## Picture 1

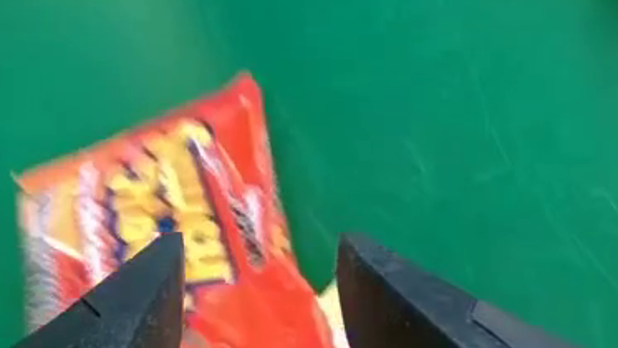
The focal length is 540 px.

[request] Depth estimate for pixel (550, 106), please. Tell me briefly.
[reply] Roughly 23.3 cm.
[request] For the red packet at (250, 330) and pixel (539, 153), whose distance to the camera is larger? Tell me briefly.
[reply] It's pixel (539, 153).
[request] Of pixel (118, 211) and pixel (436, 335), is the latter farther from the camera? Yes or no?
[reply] no
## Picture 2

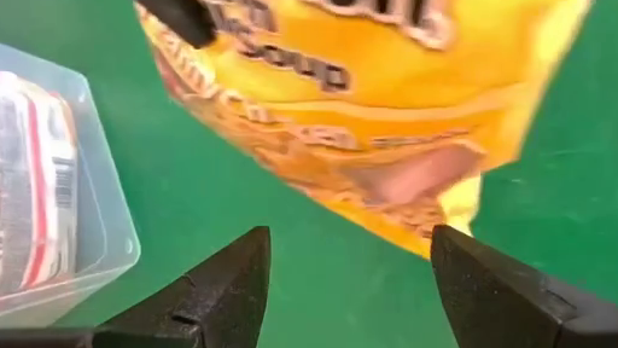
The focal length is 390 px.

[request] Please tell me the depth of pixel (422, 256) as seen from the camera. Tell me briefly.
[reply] 15.3 cm from the camera.
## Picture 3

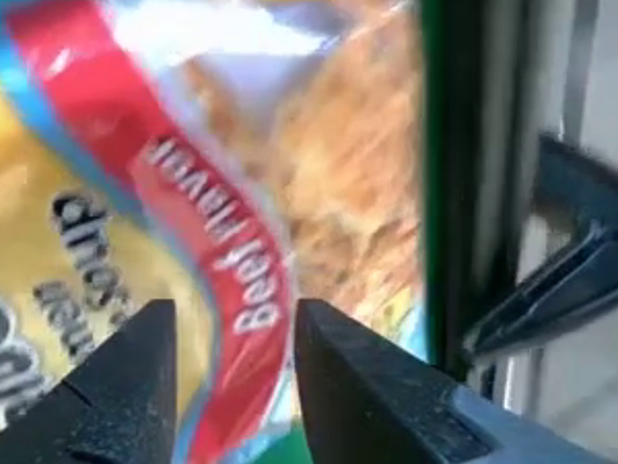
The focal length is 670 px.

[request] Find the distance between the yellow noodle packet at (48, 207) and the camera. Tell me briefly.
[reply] Somewhere near 10.0 cm.
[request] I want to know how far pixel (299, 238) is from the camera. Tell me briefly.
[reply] Looks like 12.6 cm.
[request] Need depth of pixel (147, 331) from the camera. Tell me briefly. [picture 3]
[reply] Close to 8.8 cm.
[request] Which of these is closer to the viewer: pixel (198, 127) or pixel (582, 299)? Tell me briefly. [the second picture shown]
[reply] Pixel (582, 299), by the look of it.
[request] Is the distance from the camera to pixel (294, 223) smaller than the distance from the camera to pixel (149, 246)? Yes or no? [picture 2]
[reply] yes
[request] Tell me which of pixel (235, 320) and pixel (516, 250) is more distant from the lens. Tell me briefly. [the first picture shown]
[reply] The more distant is pixel (516, 250).
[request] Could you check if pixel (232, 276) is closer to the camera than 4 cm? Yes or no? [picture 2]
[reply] no
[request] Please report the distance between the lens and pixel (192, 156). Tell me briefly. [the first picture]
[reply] Maybe 20.5 cm.
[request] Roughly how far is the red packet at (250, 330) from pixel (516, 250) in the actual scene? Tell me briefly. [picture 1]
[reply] Somewhere around 11.0 cm.
